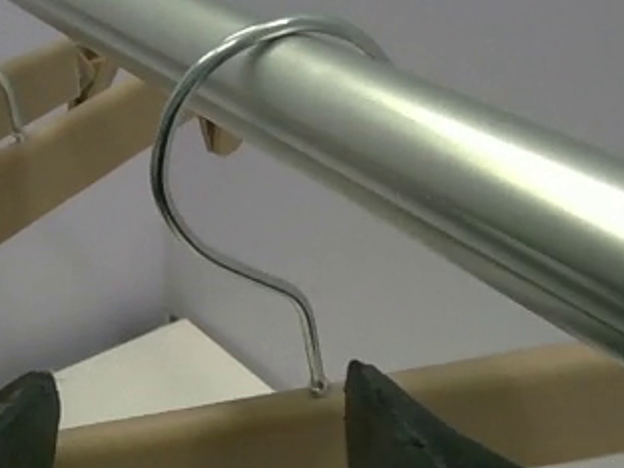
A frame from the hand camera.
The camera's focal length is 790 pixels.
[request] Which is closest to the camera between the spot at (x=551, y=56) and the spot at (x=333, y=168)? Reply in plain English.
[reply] The nearer to the camera, of the spot at (x=551, y=56) and the spot at (x=333, y=168), is the spot at (x=333, y=168).
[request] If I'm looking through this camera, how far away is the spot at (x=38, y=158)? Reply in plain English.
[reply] The spot at (x=38, y=158) sits 27.8cm from the camera.
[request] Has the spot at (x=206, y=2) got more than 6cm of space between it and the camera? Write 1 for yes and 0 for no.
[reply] 1
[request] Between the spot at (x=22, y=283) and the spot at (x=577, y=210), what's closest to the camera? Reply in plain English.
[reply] Looking at the spot at (x=22, y=283) and the spot at (x=577, y=210), what sits nearer the lens is the spot at (x=577, y=210).
